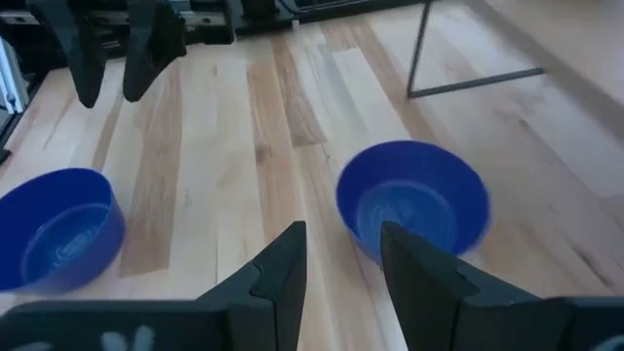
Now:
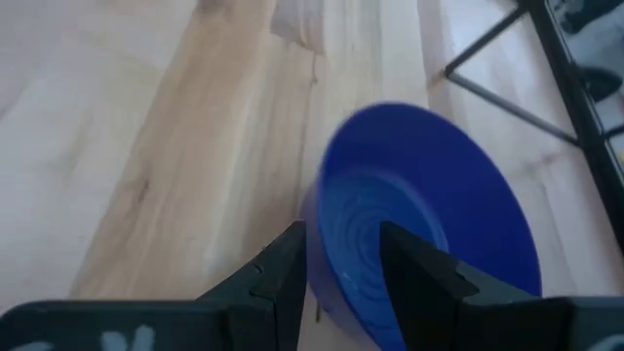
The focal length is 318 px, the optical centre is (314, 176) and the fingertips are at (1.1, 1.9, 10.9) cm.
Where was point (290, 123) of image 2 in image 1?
[324, 187]
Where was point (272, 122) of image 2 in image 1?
[316, 191]
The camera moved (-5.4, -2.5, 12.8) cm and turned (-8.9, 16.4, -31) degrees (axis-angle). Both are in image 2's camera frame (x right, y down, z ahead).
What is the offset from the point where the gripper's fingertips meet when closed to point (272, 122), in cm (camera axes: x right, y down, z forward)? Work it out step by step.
Match in image 1: (316, 191)
Lens distortion: small
With the camera's turn undone = (316, 191) rotated by (8.9, -16.4, 31) degrees = (232, 117)
Disparity in x = 232 - 272 = -40 px
Pixels from centre = 232 - 314 = -82 px
Depth = (focal length * move right - pixels from centre * move ahead) / disparity = (318 * (-5.4) - (-82) * 12.8) / (-40) = (-1717.2 - (-1049.6)) / (-40) = -667.6 / (-40) = 16.7 cm
Right of the camera = (x - centre x) * depth / focal length = (272 - 314) * 16.7 / 318 = -2.2 cm
Down from the camera = (y - centre y) * depth / focal length = (122 - 176) * 16.7 / 318 = -2.8 cm
From the fingertips = (right, down, depth) - fingertips = (-2.2, -2.8, 16.7) - (1.1, 1.9, 10.9) = (-3.3, -4.7, 5.8) cm
Would closing now pinch that exact spot? no
